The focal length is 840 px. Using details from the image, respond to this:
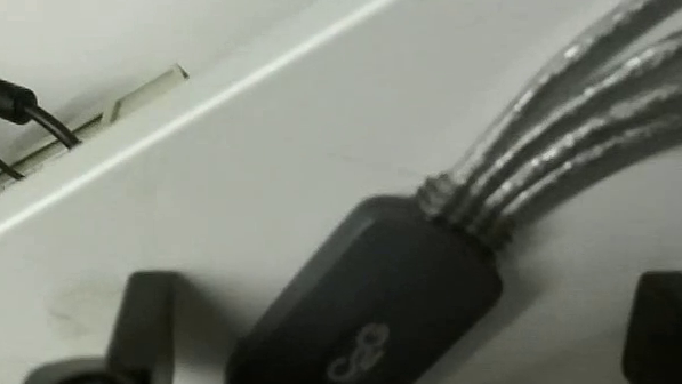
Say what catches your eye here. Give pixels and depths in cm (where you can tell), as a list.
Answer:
- shelf [240,183]: 15.5 cm
- cable [366,313]

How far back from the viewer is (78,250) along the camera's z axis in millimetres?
158

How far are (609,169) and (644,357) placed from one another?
0.036 metres

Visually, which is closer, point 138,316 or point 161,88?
point 138,316

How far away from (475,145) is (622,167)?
0.027 metres

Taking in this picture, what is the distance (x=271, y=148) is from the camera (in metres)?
0.153

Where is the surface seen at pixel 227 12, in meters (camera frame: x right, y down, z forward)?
(-0.066, -0.104, 0.492)

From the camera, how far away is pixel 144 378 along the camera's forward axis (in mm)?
121

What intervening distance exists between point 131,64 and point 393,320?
1.248 feet

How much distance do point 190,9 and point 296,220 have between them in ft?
1.171

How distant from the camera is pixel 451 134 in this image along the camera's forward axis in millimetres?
155

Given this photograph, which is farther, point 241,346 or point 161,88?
point 161,88

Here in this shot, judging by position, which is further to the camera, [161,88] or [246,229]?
[161,88]

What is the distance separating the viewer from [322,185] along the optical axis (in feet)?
0.515

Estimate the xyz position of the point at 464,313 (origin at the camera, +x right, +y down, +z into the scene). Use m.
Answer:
(0.023, 0.023, 0.160)

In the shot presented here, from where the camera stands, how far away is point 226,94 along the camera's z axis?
148mm

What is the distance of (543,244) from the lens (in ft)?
0.542

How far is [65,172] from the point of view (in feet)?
0.520
